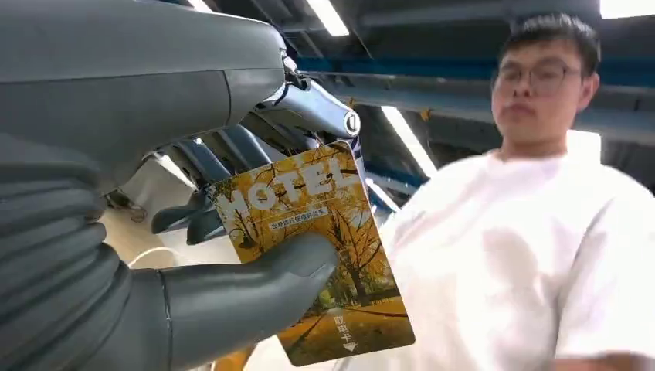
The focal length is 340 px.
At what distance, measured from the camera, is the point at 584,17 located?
173.7 cm

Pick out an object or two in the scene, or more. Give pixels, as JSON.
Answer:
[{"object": "card", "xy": [357, 259]}]
